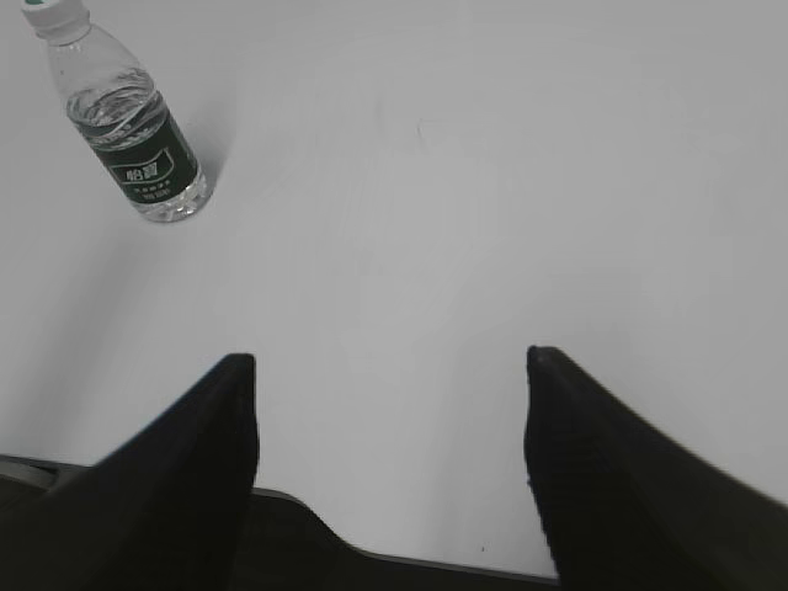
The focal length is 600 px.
### Does a forward move of 20 cm take the gripper's fingertips past the dark green label? Format: JSON
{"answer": false}

### Does the white cap at pixel x=62, y=21 sit right of your fingertips? Format: JSON
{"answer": false}

### As seen in the frame, should the dark green label be carried up or down to reach the white cap at pixel x=62, y=21? Format: JSON
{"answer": "up"}

### Is the bottle inside the sphere of radius 10 cm centered on the gripper fingertips? Format: JSON
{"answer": false}

### If the gripper moves 20 cm forward, will its fingertips undershoot the white cap at pixel x=62, y=21? Format: JSON
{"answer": true}

